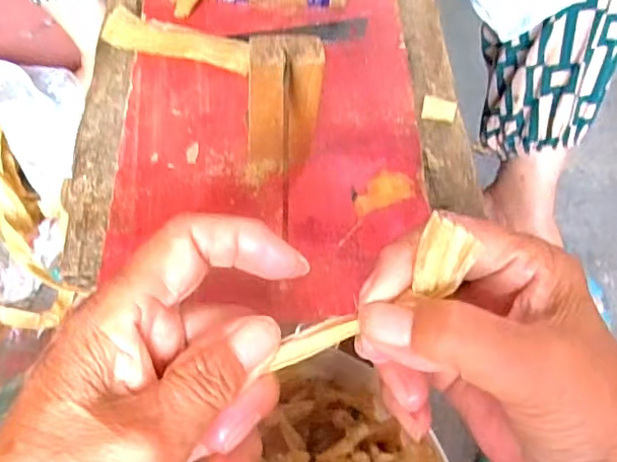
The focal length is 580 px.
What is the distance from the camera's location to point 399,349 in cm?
18.4

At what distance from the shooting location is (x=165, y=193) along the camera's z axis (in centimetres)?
30.3

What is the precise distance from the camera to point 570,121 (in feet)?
2.291

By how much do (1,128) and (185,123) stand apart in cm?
56.2

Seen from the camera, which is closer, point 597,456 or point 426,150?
point 597,456

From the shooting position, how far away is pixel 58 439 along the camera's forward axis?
0.508 feet

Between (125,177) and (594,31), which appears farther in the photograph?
(594,31)

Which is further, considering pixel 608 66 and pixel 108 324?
pixel 608 66

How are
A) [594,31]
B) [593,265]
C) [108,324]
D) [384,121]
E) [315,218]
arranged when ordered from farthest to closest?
[593,265] → [594,31] → [384,121] → [315,218] → [108,324]

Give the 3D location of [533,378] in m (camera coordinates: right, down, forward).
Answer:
(0.065, 0.043, 0.169)

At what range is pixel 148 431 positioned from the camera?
0.515 ft

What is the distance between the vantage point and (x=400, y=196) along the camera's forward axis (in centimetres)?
31.7

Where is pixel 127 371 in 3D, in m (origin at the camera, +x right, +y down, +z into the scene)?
(-0.055, 0.043, 0.173)

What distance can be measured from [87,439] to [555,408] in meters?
0.133

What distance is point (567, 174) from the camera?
0.925 metres

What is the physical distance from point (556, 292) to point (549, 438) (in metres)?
0.048

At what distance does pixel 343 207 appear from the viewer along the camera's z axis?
0.307 m

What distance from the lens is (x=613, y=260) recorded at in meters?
0.855

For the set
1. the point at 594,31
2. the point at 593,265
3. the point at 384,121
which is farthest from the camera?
the point at 593,265

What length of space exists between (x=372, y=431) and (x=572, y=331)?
11.98 inches

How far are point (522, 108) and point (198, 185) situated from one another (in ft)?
1.738

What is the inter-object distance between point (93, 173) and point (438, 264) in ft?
0.692

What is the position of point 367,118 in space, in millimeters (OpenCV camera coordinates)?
(35, -66, 340)
